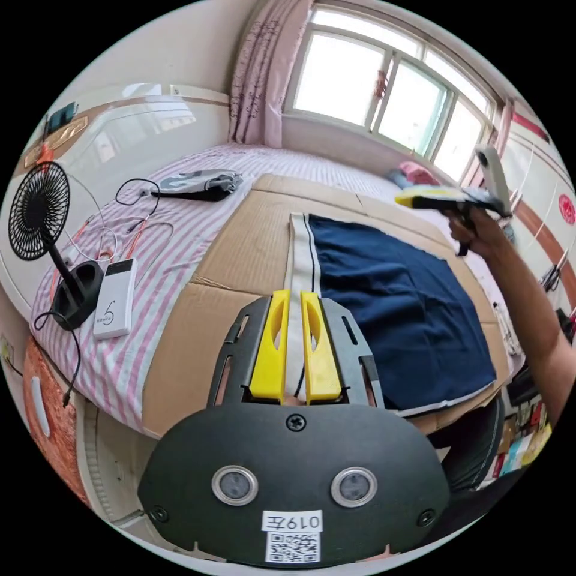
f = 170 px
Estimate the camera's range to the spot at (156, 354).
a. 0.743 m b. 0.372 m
b

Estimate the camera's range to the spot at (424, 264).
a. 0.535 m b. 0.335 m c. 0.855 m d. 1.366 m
c

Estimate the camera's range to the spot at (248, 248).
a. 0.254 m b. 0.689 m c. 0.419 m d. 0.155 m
b

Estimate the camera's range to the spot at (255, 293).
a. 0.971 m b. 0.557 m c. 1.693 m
b

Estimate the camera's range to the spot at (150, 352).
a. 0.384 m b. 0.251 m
a

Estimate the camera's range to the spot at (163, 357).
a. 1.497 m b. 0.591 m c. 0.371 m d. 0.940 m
c

